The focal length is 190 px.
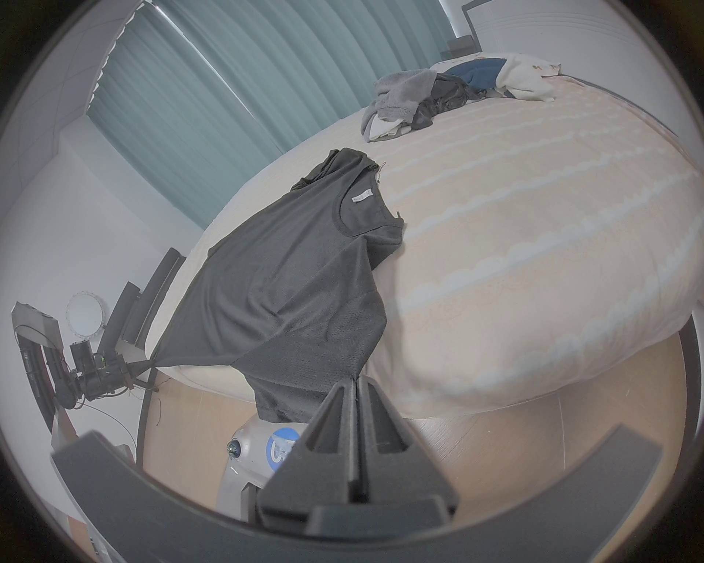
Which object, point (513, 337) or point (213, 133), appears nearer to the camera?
point (513, 337)

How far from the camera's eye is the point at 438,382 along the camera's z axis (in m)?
0.119

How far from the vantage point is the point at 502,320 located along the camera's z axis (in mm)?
108

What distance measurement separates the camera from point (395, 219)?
0.210m

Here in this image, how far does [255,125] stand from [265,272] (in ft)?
5.962

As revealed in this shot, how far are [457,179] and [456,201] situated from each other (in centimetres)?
4.5

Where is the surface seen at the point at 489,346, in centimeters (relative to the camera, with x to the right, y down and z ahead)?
(9.3, 4.3, 10.8)

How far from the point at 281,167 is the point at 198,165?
164.1 cm

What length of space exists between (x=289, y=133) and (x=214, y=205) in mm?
1414

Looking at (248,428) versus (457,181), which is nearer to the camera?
(457,181)

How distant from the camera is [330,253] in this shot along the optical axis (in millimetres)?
231

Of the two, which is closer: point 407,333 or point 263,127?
point 407,333

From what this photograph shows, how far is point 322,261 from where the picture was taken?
226mm

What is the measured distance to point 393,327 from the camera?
146 millimetres

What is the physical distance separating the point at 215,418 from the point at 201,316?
2.840ft

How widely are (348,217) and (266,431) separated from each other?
444 millimetres

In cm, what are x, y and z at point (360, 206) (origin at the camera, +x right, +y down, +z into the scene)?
(1.3, -10.6, 25.8)

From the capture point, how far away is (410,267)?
0.550 feet

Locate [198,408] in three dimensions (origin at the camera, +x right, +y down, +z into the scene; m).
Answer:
(-0.934, 0.773, 0.829)

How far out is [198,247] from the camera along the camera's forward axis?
860 mm

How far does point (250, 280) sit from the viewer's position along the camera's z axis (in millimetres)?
288

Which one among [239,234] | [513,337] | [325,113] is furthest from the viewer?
[325,113]

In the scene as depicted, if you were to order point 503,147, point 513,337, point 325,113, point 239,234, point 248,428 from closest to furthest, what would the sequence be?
point 513,337
point 503,147
point 248,428
point 239,234
point 325,113
